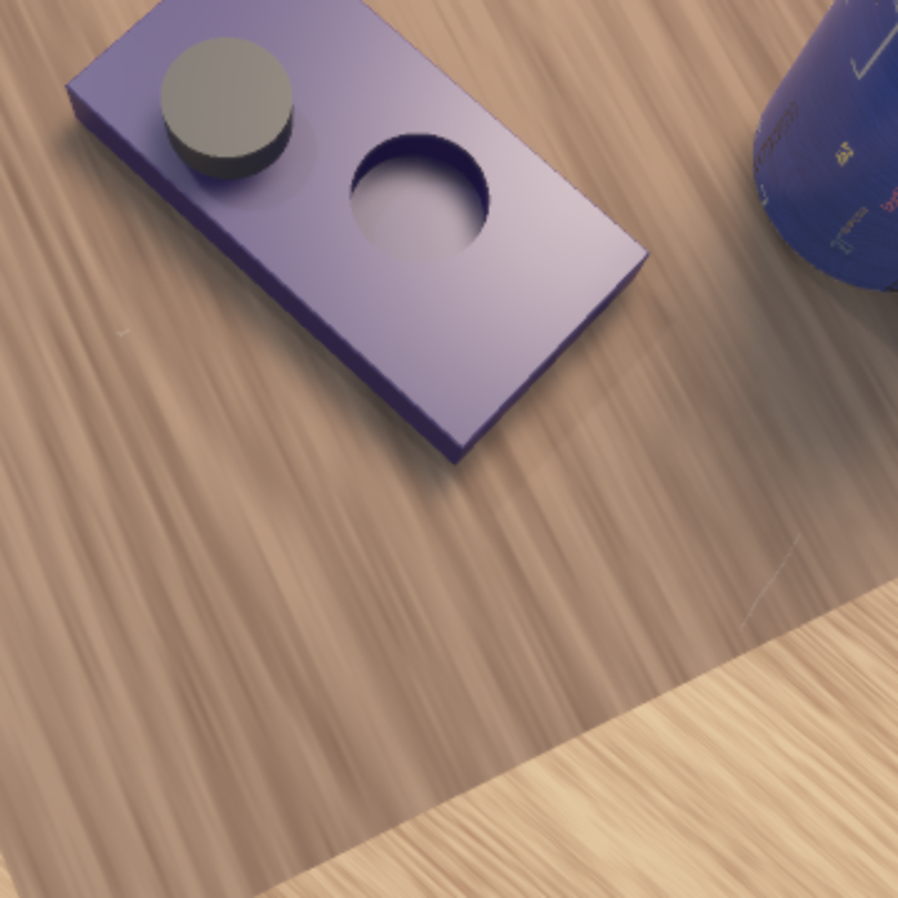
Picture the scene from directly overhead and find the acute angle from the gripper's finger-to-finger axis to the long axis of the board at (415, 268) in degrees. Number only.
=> 44
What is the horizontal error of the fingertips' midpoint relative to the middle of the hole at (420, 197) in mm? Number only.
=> 142
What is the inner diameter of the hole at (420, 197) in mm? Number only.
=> 33
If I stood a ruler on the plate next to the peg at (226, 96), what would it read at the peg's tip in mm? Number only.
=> 12
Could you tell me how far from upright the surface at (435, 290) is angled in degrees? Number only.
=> 90
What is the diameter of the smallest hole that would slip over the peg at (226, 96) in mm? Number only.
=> 30
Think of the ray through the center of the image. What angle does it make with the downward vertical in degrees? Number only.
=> 15
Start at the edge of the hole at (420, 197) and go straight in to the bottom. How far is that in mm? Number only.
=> 12
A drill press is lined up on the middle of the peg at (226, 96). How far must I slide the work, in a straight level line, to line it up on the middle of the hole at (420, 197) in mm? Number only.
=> 49
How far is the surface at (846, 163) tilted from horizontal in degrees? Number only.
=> 90
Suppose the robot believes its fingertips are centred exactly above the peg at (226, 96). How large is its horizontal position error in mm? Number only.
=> 161
